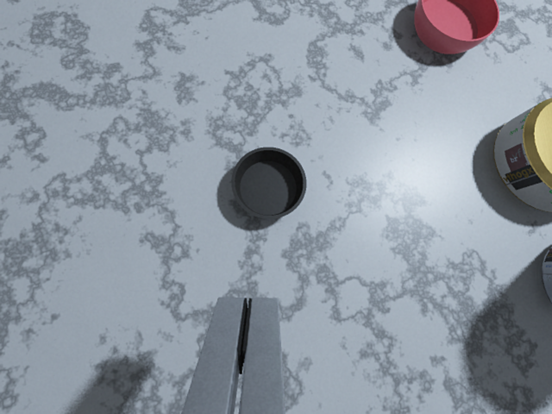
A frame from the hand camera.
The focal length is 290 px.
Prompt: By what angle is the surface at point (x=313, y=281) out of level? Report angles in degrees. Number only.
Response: 0

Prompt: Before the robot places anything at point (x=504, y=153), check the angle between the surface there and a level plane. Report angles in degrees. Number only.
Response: 90

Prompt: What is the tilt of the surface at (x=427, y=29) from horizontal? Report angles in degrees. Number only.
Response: 83

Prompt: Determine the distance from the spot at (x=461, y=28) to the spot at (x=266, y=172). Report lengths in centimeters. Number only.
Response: 22

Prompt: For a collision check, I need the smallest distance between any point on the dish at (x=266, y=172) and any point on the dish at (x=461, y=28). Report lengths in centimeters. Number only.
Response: 16

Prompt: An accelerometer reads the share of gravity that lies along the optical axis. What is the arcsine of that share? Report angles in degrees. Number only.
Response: 76

